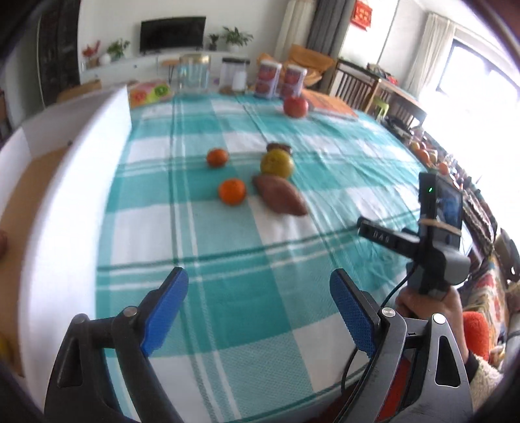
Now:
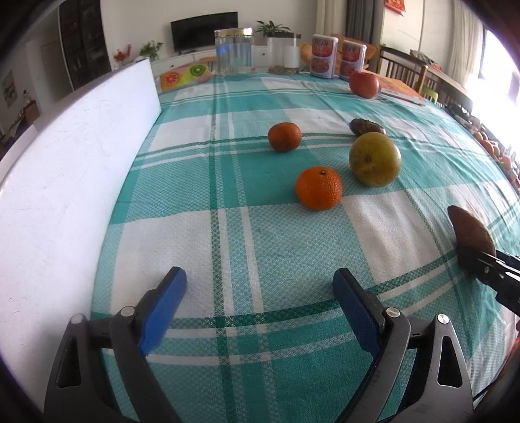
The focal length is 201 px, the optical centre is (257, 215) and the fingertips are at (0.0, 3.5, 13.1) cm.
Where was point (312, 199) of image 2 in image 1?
[226, 198]
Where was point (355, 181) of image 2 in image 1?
[260, 186]
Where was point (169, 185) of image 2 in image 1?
[143, 188]
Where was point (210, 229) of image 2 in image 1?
[170, 214]
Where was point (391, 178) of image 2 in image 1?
[281, 185]
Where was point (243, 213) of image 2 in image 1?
[188, 205]
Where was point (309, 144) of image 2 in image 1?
[234, 162]
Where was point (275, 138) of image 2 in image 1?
[210, 159]
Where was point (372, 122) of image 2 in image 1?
[283, 144]
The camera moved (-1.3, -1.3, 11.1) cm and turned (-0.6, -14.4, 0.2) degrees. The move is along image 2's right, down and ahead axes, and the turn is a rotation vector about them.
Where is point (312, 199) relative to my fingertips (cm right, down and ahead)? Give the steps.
In image 1: (226, 198)
Lens distortion: small
Without the rotation = (226, 198) rotated by (0.6, 14.4, -0.2) degrees = (277, 196)
Parallax in x = 277 - 312 = -35 px
Pixels from centre = 277 - 257 = 20 px
Depth = (focal length * move right - pixels from centre * move ahead) / parallax = (201 * (-1.3) - 20 * 11.1) / (-35) = (-261.3 - 222) / (-35) = -483.3 / (-35) = 13.8 cm
Right of the camera = (x - centre x) * depth / focal length = (312 - 257) * 13.8 / 201 = 3.8 cm
Down from the camera = (y - centre y) * depth / focal length = (199 - 215) * 13.8 / 201 = -1.1 cm
Offset = (right, down, depth) - fingertips = (3.8, -1.1, 13.8) - (0.0, 3.5, 13.1) = (3.8, -4.6, 0.7) cm
Would the fingertips close on that exact spot? no
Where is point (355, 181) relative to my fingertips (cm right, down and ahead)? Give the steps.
In image 1: (260, 186)
Lens distortion: too large to triangulate
Estimated depth: about 16.4 cm
Right of the camera: about 8.8 cm
Down from the camera: about -3.0 cm
Offset = (right, down, depth) - fingertips = (8.8, -3.0, 16.4) - (0.0, 3.5, 13.1) = (8.8, -6.5, 3.3) cm
Would the fingertips close on that exact spot? no
